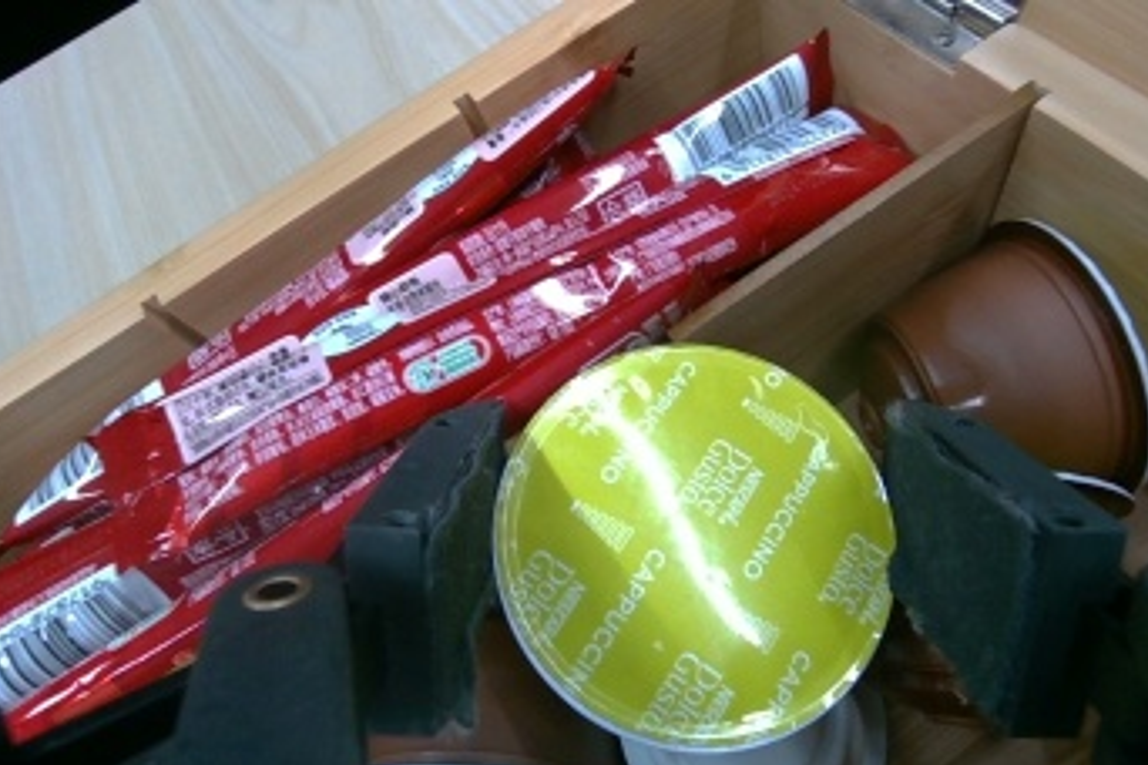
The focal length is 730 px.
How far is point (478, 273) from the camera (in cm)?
12.3
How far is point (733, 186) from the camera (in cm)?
12.8
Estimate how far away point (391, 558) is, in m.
0.06
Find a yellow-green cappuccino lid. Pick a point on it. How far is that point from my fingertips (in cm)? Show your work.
Where the fingertips would meet: pixel (687, 444), depth ~ 11.2 cm
Yellow-green cappuccino lid: pixel (693, 551), depth ~ 8.2 cm
Forward = object depth - fingertip depth = 8.2 - 11.2 = -3.0 cm
Right of the fingertips ~ -0.2 cm
Down from the fingertips ~ 1.0 cm
Distance = sqrt(forward**2 + right**2 + down**2) = sqrt((-3.0)**2 + (-0.2)**2 + 1.0**2) = 3.2 cm
